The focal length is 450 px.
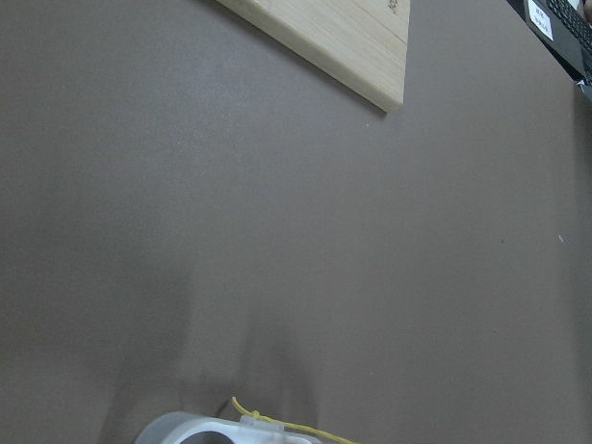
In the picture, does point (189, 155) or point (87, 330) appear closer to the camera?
point (87, 330)

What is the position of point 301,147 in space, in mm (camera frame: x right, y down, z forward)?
(4, -52, 315)

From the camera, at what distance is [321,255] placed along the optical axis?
30.7 centimetres

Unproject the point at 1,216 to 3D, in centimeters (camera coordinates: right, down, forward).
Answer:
(-13.0, -0.3, 19.6)

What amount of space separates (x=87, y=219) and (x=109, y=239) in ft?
0.047

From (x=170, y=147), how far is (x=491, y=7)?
0.492 m

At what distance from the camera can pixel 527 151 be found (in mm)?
541

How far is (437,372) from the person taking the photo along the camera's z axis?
1.182 ft

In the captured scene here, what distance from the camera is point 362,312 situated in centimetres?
32.1

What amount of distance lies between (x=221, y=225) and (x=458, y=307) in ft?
0.785

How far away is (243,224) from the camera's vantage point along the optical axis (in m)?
0.273

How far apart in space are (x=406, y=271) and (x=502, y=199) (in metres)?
0.190

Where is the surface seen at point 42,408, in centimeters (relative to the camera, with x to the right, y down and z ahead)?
(-10.9, 8.1, 19.2)

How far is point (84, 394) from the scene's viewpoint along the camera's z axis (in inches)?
7.97

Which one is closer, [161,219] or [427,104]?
[161,219]

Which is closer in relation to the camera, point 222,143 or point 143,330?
point 143,330

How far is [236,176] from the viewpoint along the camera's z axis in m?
0.276

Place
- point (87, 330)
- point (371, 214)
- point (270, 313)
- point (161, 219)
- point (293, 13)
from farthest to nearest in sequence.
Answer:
point (371, 214), point (293, 13), point (270, 313), point (161, 219), point (87, 330)

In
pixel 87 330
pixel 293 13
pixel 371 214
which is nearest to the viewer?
pixel 87 330

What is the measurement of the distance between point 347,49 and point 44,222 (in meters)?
0.243

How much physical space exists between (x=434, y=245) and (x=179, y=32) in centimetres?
26.2

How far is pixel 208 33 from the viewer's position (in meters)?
0.284

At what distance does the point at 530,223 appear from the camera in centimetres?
51.1
